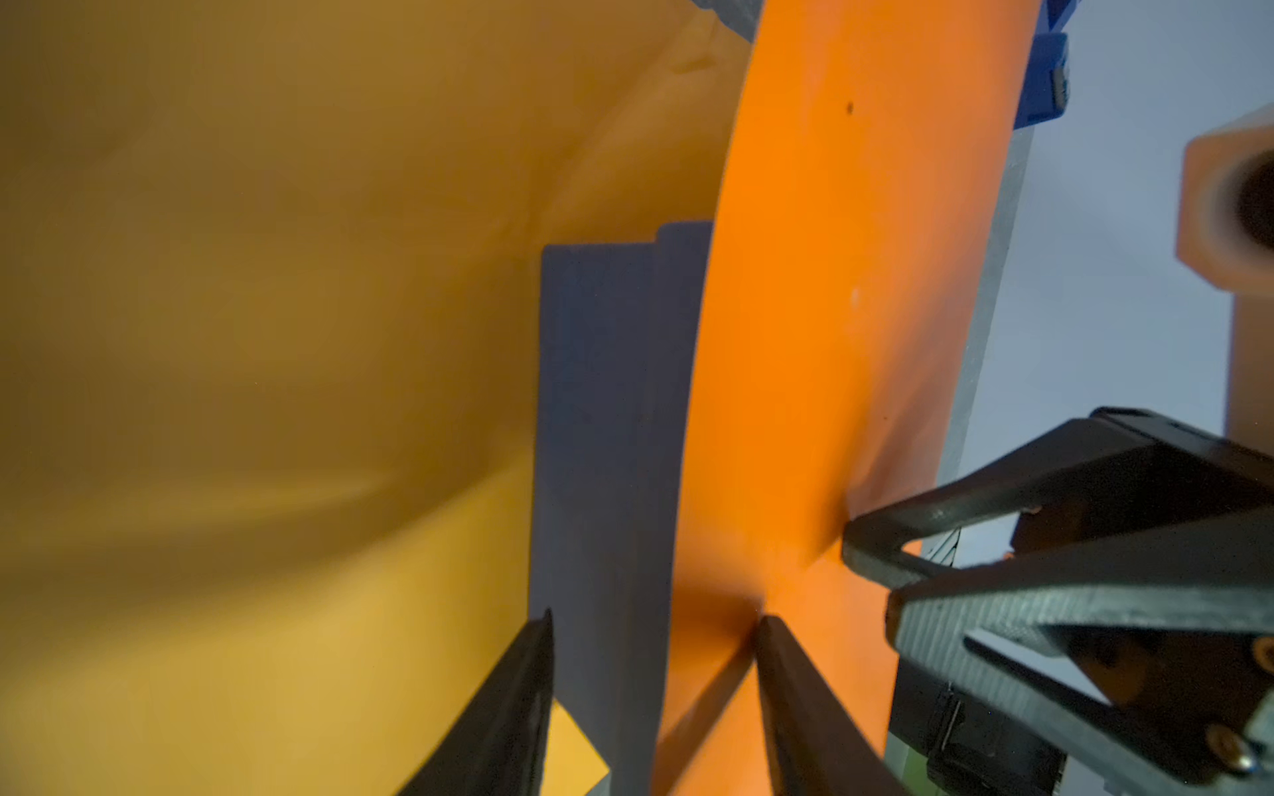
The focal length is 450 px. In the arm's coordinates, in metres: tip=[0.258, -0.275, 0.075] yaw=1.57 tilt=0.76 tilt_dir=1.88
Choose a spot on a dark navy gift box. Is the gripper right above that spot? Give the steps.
Dark navy gift box: at (599, 413)
Where the gripper would land: (641, 651)
Gap right in the image ~ 0.010 m (measured in the arm's xy plane; from this camera angle, the point appears left of the landing spot)
Gap up in the image ~ 0.042 m
Image right, in the arm's axes = (cos(yaw), sin(yaw)) = (cos(1.57), sin(1.57)) = (0.001, 1.000)
Image up, in the arm's axes = (-sin(yaw), cos(yaw)) = (-1.000, 0.001)
Move = gap right * image right + gap up * image up = 0.010 * (0.001, 1.000) + 0.042 * (-1.000, 0.001) = (-0.042, 0.010) m
Target = tip + move = (0.258, -0.275) + (-0.042, 0.010) = (0.216, -0.265) m
Length of the move = sqrt((-0.042)**2 + 0.010**2) = 0.043 m
Lined up (within 0.02 m)? 0.043 >= 0.02, so no
